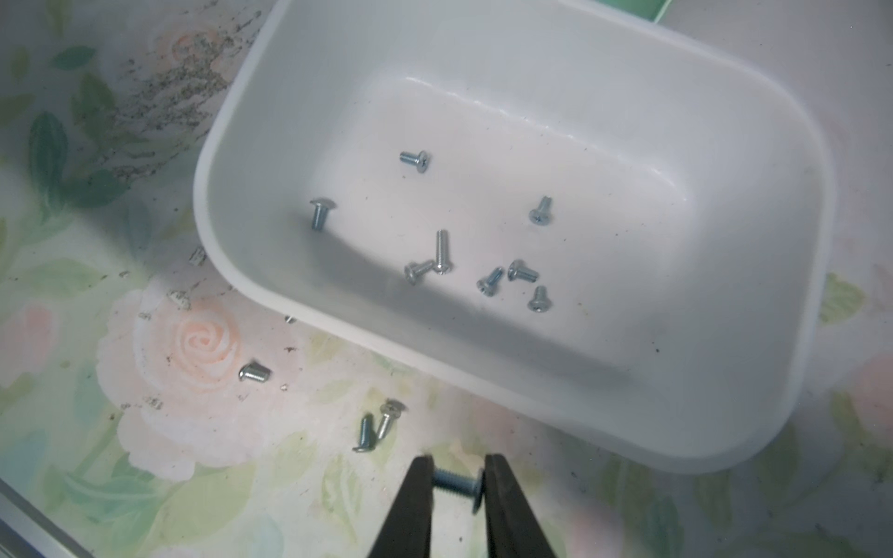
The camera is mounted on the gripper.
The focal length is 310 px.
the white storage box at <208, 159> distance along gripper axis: 6 centimetres
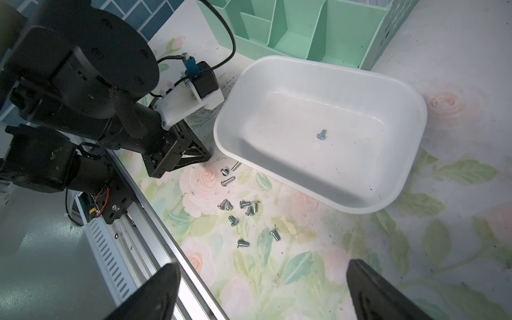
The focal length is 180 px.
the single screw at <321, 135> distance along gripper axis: 21 centimetres
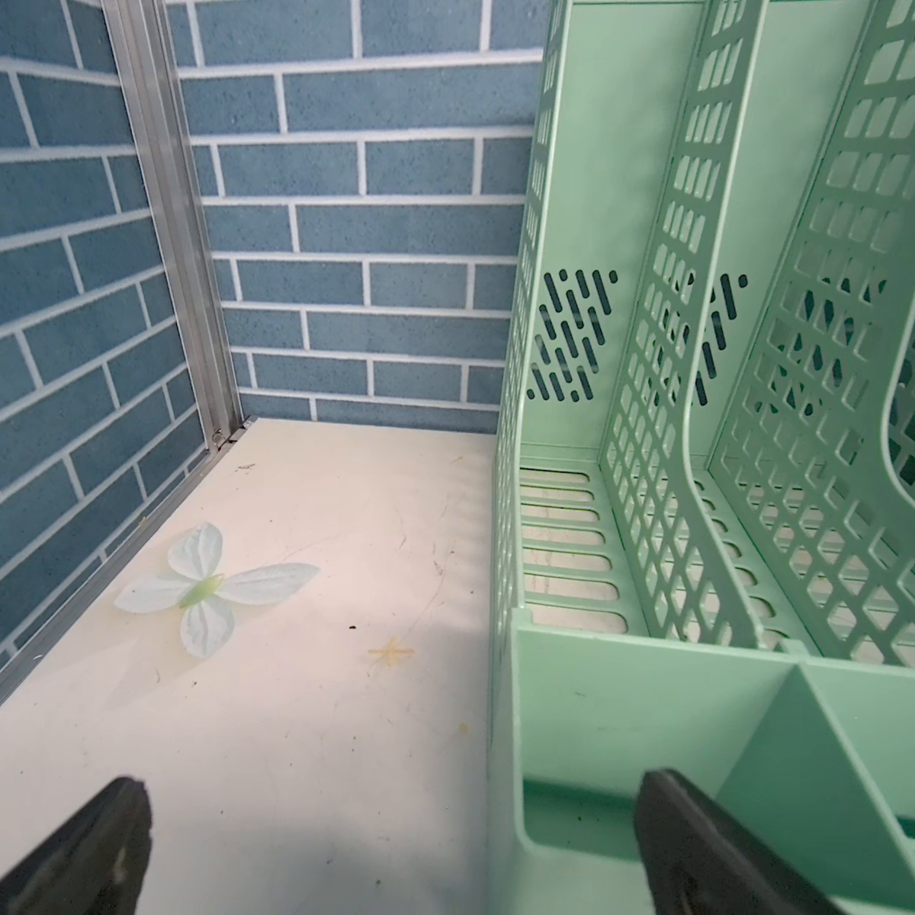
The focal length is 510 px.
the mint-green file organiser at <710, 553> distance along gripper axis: 10 centimetres
